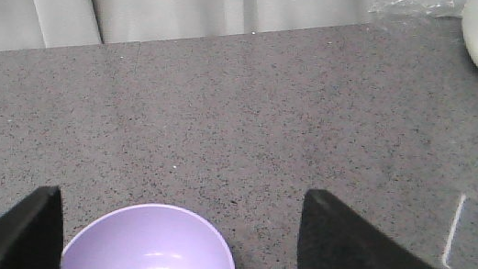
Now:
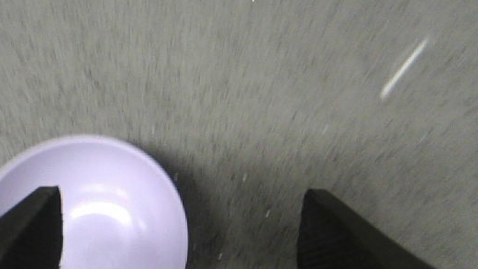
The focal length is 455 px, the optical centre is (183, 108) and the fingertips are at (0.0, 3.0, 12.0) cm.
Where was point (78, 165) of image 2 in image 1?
[144, 229]
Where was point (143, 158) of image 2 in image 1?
[197, 215]
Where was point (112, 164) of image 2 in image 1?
[171, 227]
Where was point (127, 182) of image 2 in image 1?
[183, 244]
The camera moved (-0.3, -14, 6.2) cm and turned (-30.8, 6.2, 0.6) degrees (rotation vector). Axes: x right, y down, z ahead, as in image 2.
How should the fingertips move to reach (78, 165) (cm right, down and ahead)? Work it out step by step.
Match in image 1: (144, 229)
Lens distortion: small
Corrected for the turn = (144, 229) rotated by (30.8, -6.2, -0.6) degrees = (92, -21)
Parallax in y = -21 - 165 = -186 px
Pixels from centre = -21 - 108 = -129 px
Depth = (focal length * move down - pixels from centre * move ahead) / parallax = (455 * (-14) - (-129) * 6.2) / (-186) = (-6370 - (-799.8)) / (-186) = -5570.2 / (-186) = 29.9 cm
Right of the camera = (x - centre x) * depth / focal length = (78 - 183) * 29.9 / 455 = -6.9 cm
Down from the camera = (y - centre y) * depth / focal length = (165 - 108) * 29.9 / 455 = 3.7 cm
Offset = (right, down, depth) - fingertips = (-6.9, 3.7, 29.9) - (0.0, 3.0, 12.0) = (-6.9, 0.7, 17.9) cm
Between the fingers? no
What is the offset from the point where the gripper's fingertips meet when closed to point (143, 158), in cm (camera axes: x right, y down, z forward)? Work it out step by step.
Match in image 1: (197, 215)
Lens distortion: small
Corrected for the turn = (197, 215) rotated by (30.8, -6.2, -0.6) degrees = (146, -36)
Parallax in y = -36 - 158 = -194 px
Pixels from centre = -36 - 108 = -144 px
Depth = (focal length * move down - pixels from centre * move ahead) / parallax = (455 * (-14) - (-144) * 6.2) / (-194) = (-6370 - (-892.8)) / (-194) = -5477.2 / (-194) = 28.2 cm
Right of the camera = (x - centre x) * depth / focal length = (143 - 183) * 28.2 / 455 = -2.5 cm
Down from the camera = (y - centre y) * depth / focal length = (158 - 108) * 28.2 / 455 = 3.1 cm
Offset = (right, down, depth) - fingertips = (-2.5, 3.1, 28.2) - (0.0, 3.0, 12.0) = (-2.5, 0.1, 16.2) cm
Between the fingers? no
